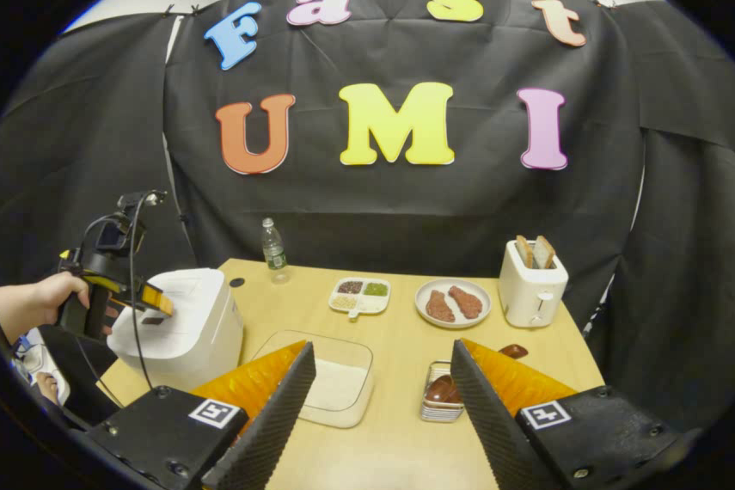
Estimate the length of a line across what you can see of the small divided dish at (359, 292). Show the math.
Physical span ≈ 16.5 cm
Edge pixels: (329, 298), (389, 298)
Span in the image = 389 − 329 = 60 px
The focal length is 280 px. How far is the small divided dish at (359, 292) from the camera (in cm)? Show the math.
Depth = focal length × physical span ÷ span in the image = 280 × 16.5 ÷ 60 = 77.0 cm
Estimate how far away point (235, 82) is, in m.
0.719
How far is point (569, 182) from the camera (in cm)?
78.2
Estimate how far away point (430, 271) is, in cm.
95.7
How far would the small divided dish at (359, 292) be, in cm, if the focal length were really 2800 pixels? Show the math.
Depth = focal length × physical span ÷ span in the image = 2800 × 16.5 ÷ 60 = 770.0 cm
